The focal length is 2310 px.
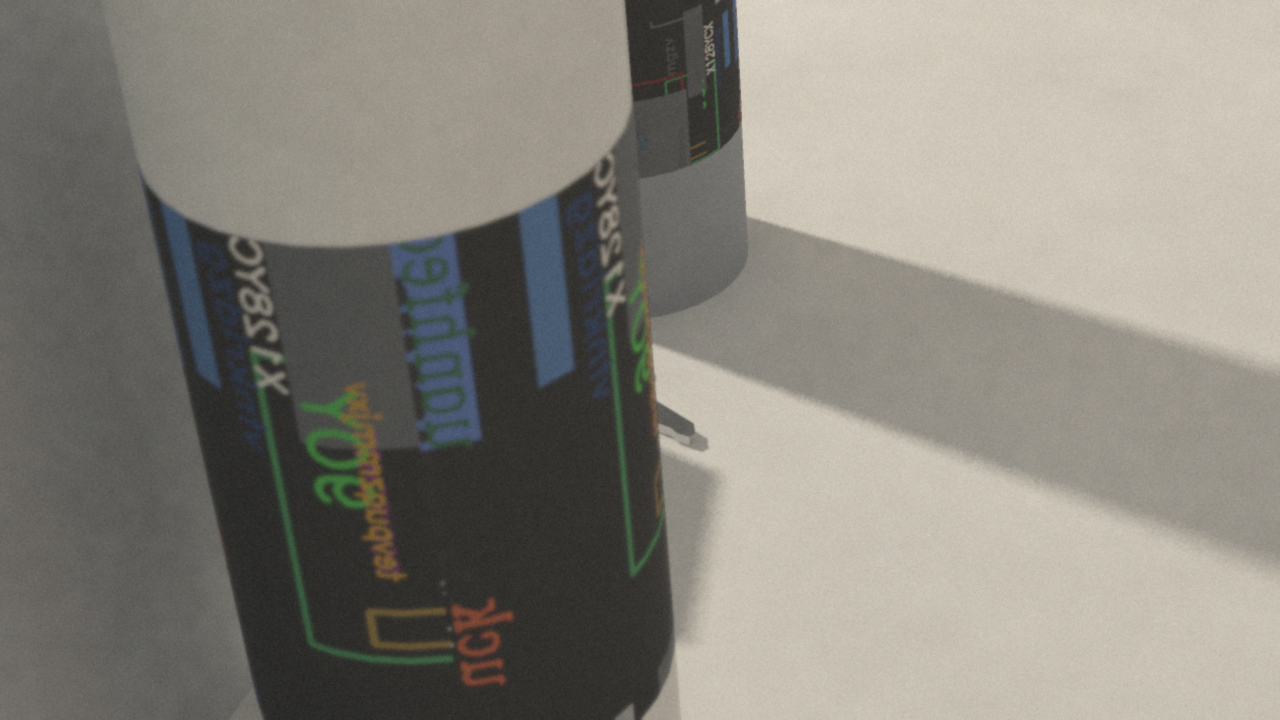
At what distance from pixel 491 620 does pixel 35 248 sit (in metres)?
0.097

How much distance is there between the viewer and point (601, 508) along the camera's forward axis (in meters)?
0.368

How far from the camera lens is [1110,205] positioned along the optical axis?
60.1 centimetres

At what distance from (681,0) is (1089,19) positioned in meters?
0.202

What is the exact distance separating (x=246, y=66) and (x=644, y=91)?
235mm

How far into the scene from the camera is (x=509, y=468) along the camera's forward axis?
0.351 metres

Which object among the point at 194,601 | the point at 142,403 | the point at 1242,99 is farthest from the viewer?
the point at 1242,99

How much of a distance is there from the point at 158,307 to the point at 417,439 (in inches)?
3.64

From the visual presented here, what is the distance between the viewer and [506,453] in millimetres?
349

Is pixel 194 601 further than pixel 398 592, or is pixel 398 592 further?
pixel 194 601

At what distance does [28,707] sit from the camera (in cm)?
39.8

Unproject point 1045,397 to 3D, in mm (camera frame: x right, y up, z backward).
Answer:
(94, -9, -535)

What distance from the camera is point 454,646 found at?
1.205ft

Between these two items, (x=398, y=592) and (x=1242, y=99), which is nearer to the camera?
(x=398, y=592)

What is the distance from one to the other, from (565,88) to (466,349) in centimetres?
4.1

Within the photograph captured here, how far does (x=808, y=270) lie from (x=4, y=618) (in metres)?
0.257

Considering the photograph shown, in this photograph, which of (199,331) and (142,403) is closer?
(199,331)

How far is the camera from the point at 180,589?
0.439 m

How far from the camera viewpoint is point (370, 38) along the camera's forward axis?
306mm

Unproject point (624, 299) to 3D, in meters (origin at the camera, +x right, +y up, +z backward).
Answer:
(-0.002, 0.009, -0.357)

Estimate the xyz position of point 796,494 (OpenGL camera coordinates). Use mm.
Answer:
(35, -30, -512)

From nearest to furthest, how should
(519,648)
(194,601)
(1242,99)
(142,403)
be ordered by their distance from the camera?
(519,648) < (142,403) < (194,601) < (1242,99)

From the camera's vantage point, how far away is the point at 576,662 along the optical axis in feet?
1.244
